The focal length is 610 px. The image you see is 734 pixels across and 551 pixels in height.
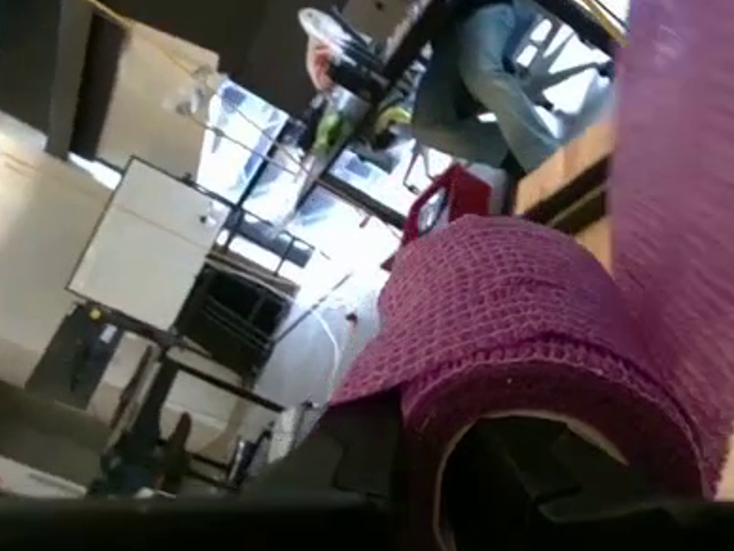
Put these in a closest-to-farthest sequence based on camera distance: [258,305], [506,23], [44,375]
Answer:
[506,23], [44,375], [258,305]

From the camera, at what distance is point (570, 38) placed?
2378mm

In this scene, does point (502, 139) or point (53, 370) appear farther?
point (53, 370)

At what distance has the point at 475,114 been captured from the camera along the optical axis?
2556 millimetres

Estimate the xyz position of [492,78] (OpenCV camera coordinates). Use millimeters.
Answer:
(476, -745, 2311)

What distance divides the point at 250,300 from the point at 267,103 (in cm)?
170.5

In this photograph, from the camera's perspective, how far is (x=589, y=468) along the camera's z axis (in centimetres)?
6.3

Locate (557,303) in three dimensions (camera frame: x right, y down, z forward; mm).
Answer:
(28, 4, 90)

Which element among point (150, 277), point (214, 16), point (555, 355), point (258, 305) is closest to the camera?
point (555, 355)

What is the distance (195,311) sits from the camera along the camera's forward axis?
4798mm

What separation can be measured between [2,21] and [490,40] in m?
3.20

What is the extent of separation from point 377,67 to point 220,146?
2.33 meters

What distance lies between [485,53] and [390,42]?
15.55 inches

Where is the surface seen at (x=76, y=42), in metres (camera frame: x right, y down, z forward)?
(-1.819, -1.458, 3.787)

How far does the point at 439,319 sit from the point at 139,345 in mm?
3457

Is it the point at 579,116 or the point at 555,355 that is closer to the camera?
the point at 555,355

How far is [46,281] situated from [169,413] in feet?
4.12

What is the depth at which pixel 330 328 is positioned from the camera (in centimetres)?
408.8

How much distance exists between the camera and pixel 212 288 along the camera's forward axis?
190.88 inches

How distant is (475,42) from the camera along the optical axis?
2310 mm

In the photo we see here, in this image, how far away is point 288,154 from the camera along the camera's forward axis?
4077mm

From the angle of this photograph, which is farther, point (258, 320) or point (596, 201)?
point (258, 320)

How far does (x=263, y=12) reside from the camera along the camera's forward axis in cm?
343.6
